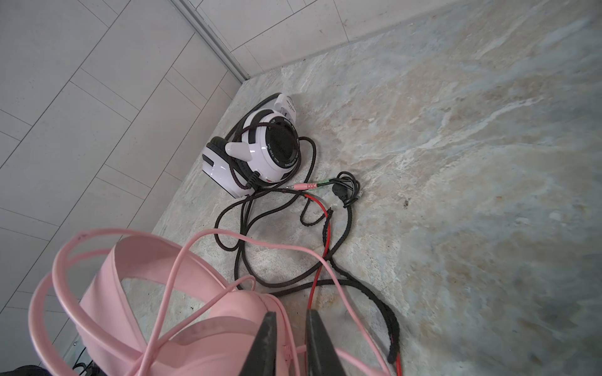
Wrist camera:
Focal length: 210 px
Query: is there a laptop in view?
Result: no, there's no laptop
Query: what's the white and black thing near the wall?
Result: it's a headset with its cable wrapped around it.
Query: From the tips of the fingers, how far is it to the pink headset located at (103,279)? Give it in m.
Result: About 0.150 m
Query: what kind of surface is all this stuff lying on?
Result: a marble-look stone surface
